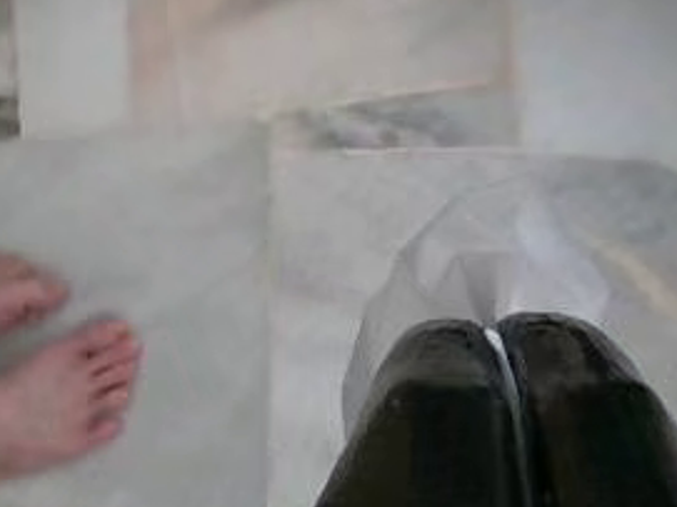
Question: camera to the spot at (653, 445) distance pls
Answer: Approximately 6.6 centimeters

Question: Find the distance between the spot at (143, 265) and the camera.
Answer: Approximately 83.0 centimeters

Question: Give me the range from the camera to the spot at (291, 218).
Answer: Approximately 79.4 centimeters

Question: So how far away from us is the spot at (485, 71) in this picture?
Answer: Approximately 76.8 centimeters

